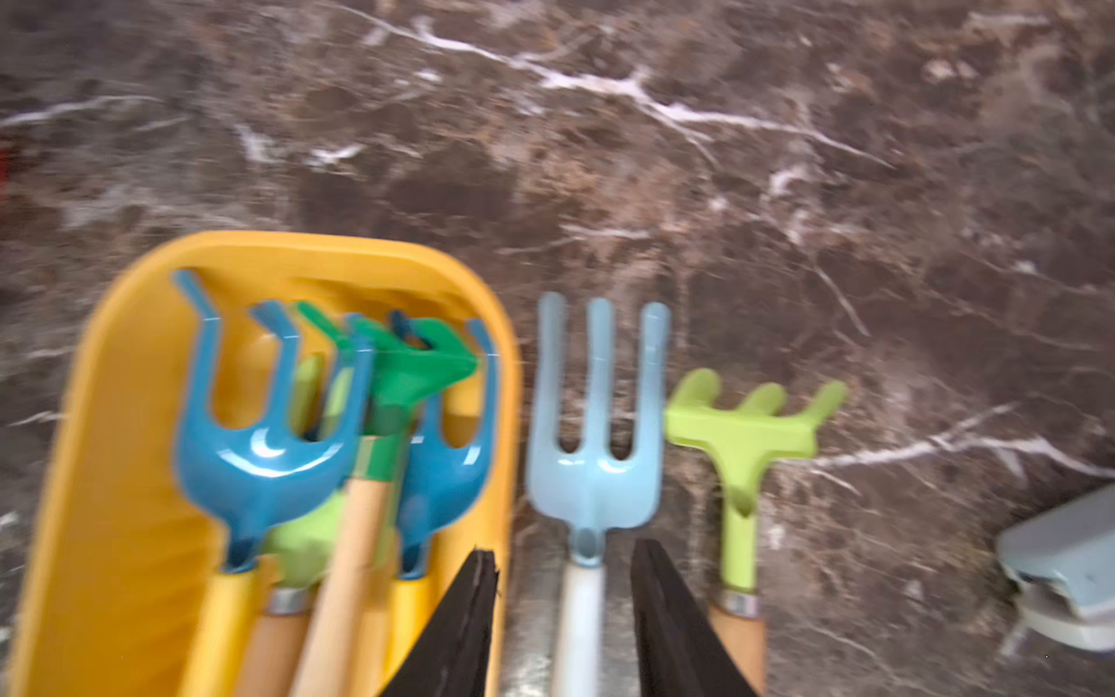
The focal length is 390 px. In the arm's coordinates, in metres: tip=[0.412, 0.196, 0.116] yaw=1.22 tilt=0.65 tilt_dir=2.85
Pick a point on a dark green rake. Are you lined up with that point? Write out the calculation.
Dark green rake: pixel (417, 369)
Where the gripper would land if lowered straight down: (562, 502)
Offset right in the picture ≈ -0.069 m
Offset up in the picture ≈ 0.058 m
Picture right, in the arm's axes = (cos(yaw), sin(yaw)) = (cos(1.22), sin(1.22)) = (0.344, 0.939)
Picture up, in the arm's axes = (-sin(yaw), cos(yaw)) = (-0.939, 0.344)
Move = offset right × picture right + offset up × picture up = -0.069 × (0.344, 0.939) + 0.058 × (-0.939, 0.344) = (-0.078, -0.045) m
Target = tip + move = (0.412, 0.196) + (-0.078, -0.045) = (0.334, 0.151) m
Length of the move = √((-0.078)² + (-0.045)²) = 0.090 m
Lined up (within 0.02 m)? 0.090 ≥ 0.02, so no
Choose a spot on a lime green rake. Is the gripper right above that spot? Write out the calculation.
Lime green rake: pixel (745, 428)
Where the gripper would land if lowered straight down: (562, 502)
Offset right in the picture ≈ 0.089 m
Offset up in the picture ≈ 0.034 m
Picture right, in the arm's axes = (cos(yaw), sin(yaw)) = (cos(1.22), sin(1.22)) = (0.344, 0.939)
Picture up, in the arm's axes = (-sin(yaw), cos(yaw)) = (-0.939, 0.344)
Move = offset right × picture right + offset up × picture up = 0.089 × (0.344, 0.939) + 0.034 × (-0.939, 0.344) = (-0.001, 0.095) m
Target = tip + move = (0.412, 0.196) + (-0.001, 0.095) = (0.411, 0.291) m
Length of the move = √((-0.001)² + 0.095²) = 0.095 m
Lined up (within 0.02 m)? 0.095 ≥ 0.02, so no
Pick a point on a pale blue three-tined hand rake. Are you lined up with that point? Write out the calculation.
Pale blue three-tined hand rake: pixel (594, 477)
Where the gripper would land if lowered straight down: (562, 502)
Offset right in the picture ≈ 0.015 m
Offset up in the picture ≈ 0.011 m
Picture right, in the arm's axes = (cos(yaw), sin(yaw)) = (cos(1.22), sin(1.22)) = (0.344, 0.939)
Picture up, in the arm's axes = (-sin(yaw), cos(yaw)) = (-0.939, 0.344)
Move = offset right × picture right + offset up × picture up = 0.015 × (0.344, 0.939) + 0.011 × (-0.939, 0.344) = (-0.005, 0.018) m
Target = tip + move = (0.412, 0.196) + (-0.005, 0.018) = (0.407, 0.214) m
Length of the move = √((-0.005)² + 0.018²) = 0.019 m
Lined up (within 0.02 m)? 0.019 < 0.02, so yes
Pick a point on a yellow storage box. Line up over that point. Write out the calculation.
Yellow storage box: pixel (121, 374)
Where the gripper would land if lowered straight down: (562, 502)
Offset right in the picture ≈ -0.174 m
Offset up in the picture ≈ 0.050 m
Picture right, in the arm's axes = (cos(yaw), sin(yaw)) = (cos(1.22), sin(1.22)) = (0.344, 0.939)
Picture up, in the arm's axes = (-sin(yaw), cos(yaw)) = (-0.939, 0.344)
Move = offset right × picture right + offset up × picture up = -0.174 × (0.344, 0.939) + 0.050 × (-0.939, 0.344) = (-0.107, -0.146) m
Target = tip + move = (0.412, 0.196) + (-0.107, -0.146) = (0.305, 0.050) m
Length of the move = √((-0.107)² + (-0.146)²) = 0.181 m
Lined up to begin with (within 0.02 m)? 0.181 ≥ 0.02, so no
